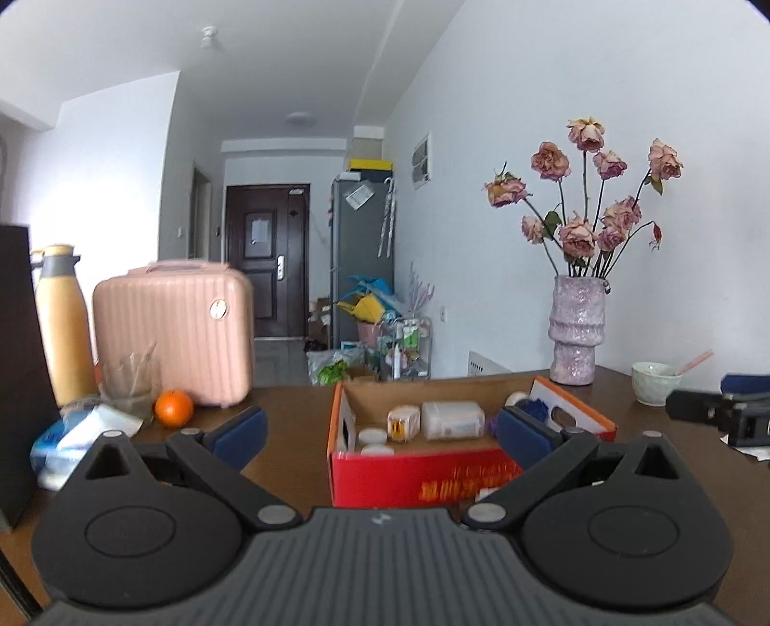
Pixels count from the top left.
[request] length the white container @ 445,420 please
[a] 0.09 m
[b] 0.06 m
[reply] a
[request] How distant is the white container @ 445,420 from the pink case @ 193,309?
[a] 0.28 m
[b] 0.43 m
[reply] b
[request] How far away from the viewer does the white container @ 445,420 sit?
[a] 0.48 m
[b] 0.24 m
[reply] a
